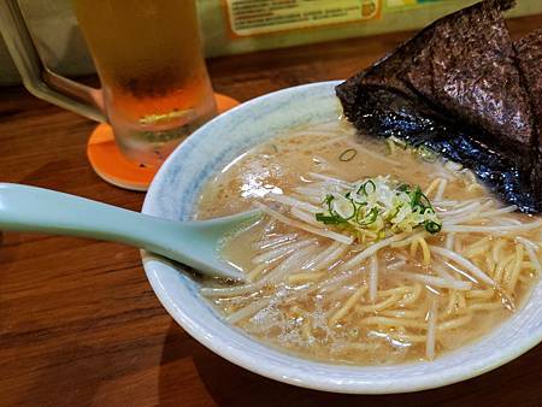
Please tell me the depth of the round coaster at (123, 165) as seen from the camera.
21.1 inches.
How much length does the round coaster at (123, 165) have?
4.0 inches.
